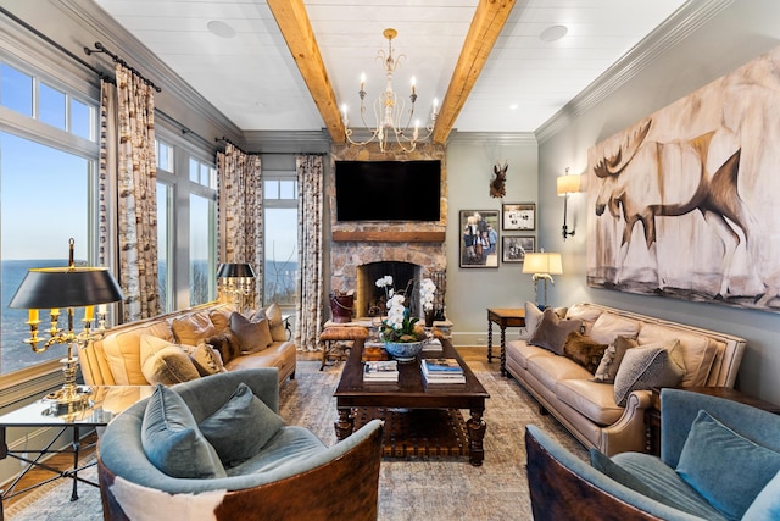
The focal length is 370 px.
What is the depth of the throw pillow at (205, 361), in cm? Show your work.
Edge pixels: (180, 345), (225, 371)
Actual size ≈ 36.5 cm
Size in the image = √((225 - 180)² + (371 - 345)²) = 52 px
Distance = focal length · actual size / size in the image = 370 · 36.5 / 52 = 259.7 cm
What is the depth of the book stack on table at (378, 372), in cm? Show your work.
Edge pixels: (363, 371), (398, 371)
Actual size ≈ 25.6 cm
Size in the image = 398 - 363 = 35 px
Distance = focal length · actual size / size in the image = 370 · 25.6 / 35 = 270.6 cm
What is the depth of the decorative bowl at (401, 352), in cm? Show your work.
Edge pixels: (384, 347), (422, 347)
Actual size ≈ 31.8 cm
Size in the image = 422 - 384 = 38 px
Distance = focal length · actual size / size in the image = 370 · 31.8 / 38 = 309.6 cm
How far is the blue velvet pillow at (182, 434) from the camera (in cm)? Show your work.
Edge pixels: (156, 385), (213, 478)
Actual size ≈ 32.9 cm
Size in the image = √((213 - 156)² + (478 - 385)²) = 109 px
Distance = focal length · actual size / size in the image = 370 · 32.9 / 109 = 111.7 cm
